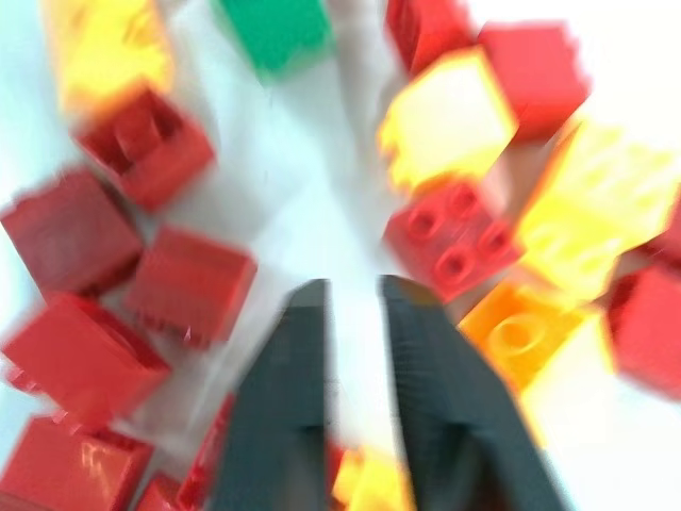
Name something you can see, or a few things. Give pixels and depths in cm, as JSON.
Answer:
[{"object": "green block", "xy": [273, 31], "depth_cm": 14.3}]

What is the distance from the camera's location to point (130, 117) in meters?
0.14

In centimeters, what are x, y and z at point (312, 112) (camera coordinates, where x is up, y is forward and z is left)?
(5.4, 15.9, 0.8)

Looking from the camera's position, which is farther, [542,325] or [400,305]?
[542,325]

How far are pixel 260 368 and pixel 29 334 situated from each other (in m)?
0.08

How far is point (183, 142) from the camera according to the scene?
0.13 m

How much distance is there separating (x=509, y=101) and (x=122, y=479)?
0.515 feet

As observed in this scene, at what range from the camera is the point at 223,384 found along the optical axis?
13.3cm

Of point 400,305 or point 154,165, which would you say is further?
point 154,165

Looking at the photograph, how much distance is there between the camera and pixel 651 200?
11.9 cm

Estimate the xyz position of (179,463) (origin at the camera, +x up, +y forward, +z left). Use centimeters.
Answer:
(-6.4, 12.7, 4.7)

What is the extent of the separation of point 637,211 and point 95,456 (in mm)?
165

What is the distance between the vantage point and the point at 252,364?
2.79 inches

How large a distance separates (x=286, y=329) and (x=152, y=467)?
84mm

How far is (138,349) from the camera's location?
124 mm

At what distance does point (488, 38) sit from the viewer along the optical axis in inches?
5.36

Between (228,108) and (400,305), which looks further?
(228,108)

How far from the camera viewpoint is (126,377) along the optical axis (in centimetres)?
11.3
